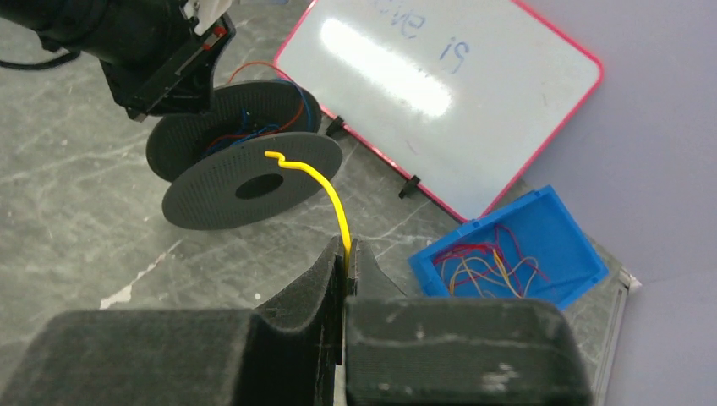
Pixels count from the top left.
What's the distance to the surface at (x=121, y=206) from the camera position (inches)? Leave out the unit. 17.5
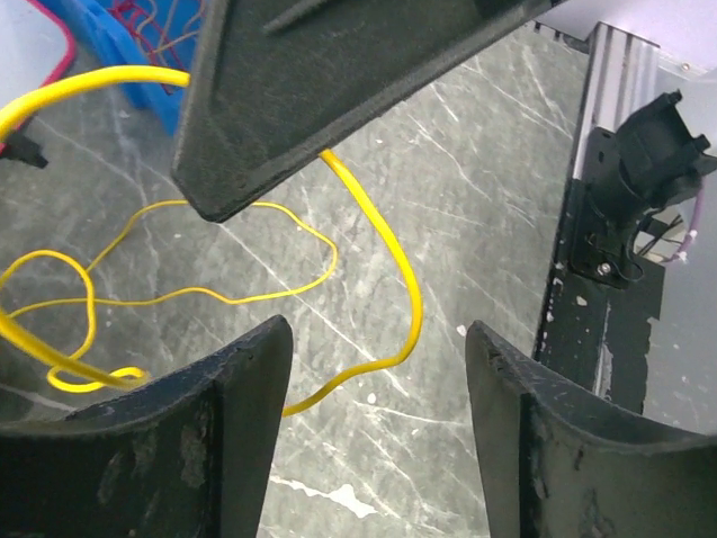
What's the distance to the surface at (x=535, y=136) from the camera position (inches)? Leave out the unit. 21.8
